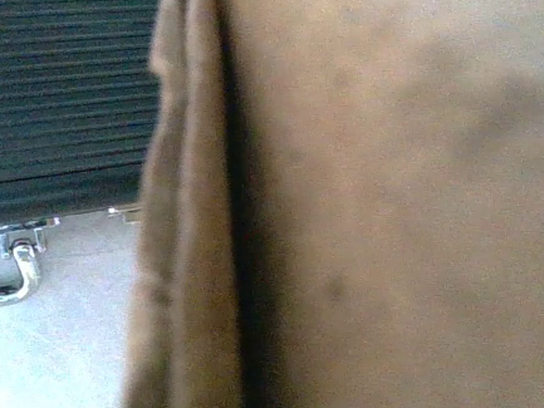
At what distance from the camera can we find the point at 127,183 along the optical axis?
19.2 cm

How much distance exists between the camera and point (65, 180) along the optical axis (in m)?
0.183

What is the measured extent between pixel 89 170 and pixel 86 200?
0.040 feet

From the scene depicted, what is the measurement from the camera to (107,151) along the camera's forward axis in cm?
18.8

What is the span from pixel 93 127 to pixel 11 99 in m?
0.030

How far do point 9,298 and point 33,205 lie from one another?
69 mm

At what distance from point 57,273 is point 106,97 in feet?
0.330

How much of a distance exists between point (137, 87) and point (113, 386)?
153 mm

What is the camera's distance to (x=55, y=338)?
23.7 centimetres

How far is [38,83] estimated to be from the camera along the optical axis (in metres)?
0.180

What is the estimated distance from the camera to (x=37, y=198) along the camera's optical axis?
0.180 m

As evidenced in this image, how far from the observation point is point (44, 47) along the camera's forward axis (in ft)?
0.593

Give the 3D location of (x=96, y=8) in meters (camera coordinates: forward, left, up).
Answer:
(0.187, 0.067, 0.075)

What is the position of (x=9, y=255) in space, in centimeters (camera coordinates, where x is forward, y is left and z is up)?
(20.5, 11.4, -2.2)

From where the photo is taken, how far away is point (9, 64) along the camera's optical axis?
0.577ft

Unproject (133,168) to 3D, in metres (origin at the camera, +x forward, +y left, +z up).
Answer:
(0.192, 0.055, 0.014)

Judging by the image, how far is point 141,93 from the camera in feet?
0.635

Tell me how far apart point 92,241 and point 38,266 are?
0.107 feet
